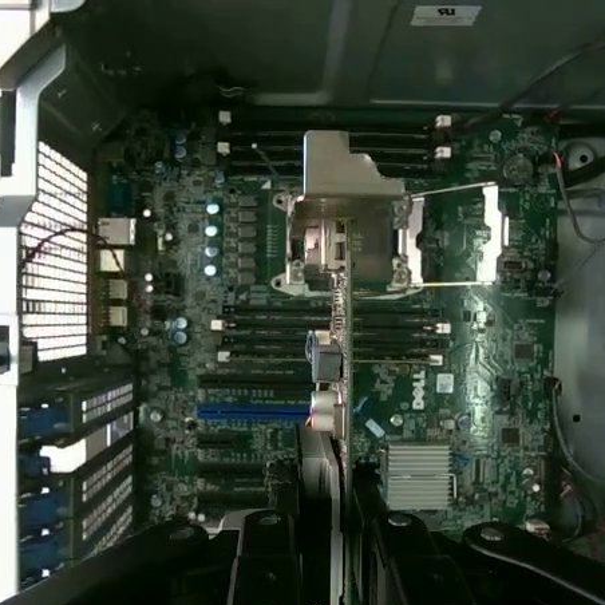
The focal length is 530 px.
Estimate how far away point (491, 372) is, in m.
0.360
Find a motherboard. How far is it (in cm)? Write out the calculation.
Location: (450, 364)
Opposite edges: (105, 314), (552, 324)
Span in pixels = √((552 - 105)² + (324 - 314)²) = 447 px
Real span ≈ 30.2 cm
Depth = focal length × real span / span in pixels = 530 × 30.2 / 447 = 35.8 cm
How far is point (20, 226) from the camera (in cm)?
21.4
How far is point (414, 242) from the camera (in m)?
0.348
